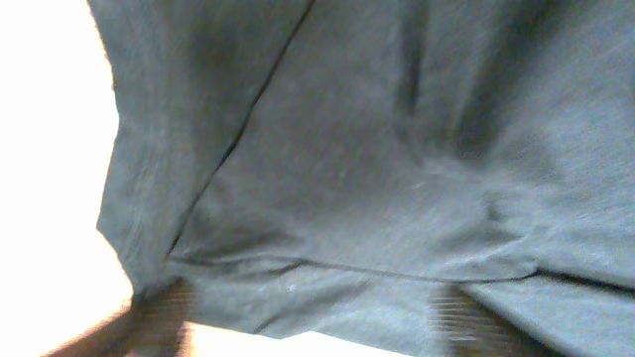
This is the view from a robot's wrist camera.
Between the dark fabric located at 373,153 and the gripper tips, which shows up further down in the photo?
The gripper tips.
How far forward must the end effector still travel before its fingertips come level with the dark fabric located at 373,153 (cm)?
7.3 centimeters.
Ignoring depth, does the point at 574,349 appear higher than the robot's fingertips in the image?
No.
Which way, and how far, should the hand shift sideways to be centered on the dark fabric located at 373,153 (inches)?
1.1 inches right.
